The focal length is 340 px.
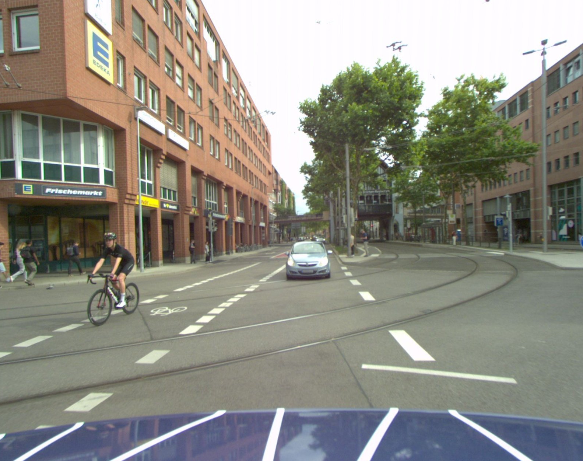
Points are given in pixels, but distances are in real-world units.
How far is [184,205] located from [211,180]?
8.24 meters

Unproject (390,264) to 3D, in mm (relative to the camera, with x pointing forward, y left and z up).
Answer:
(19044, -5541, -1957)

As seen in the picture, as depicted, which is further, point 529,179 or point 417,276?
point 529,179

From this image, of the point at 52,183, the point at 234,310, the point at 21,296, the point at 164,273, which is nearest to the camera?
the point at 234,310

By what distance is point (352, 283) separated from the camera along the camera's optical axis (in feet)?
39.0

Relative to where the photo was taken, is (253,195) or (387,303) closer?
(387,303)

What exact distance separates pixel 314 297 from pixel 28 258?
1119 cm

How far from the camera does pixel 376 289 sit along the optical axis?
10.6m

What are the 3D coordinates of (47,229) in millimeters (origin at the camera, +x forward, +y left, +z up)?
(17049, 12774, 38)

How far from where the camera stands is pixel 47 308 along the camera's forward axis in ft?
28.8

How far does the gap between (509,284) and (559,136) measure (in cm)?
3792

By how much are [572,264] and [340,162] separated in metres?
21.7

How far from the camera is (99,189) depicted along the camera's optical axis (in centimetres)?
1583

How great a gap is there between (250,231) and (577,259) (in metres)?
37.6

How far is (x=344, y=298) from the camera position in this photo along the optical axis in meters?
9.08

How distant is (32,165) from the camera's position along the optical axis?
14401 mm

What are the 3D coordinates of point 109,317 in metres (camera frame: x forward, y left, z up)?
(6.39, 3.58, -1.70)

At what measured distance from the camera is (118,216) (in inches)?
663

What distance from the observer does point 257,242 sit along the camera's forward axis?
5229cm

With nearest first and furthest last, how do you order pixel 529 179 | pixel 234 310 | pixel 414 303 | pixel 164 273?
pixel 234 310 → pixel 414 303 → pixel 164 273 → pixel 529 179

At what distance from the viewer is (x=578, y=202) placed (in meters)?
36.4

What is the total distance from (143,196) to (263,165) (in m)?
38.8

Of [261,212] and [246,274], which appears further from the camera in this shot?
[261,212]
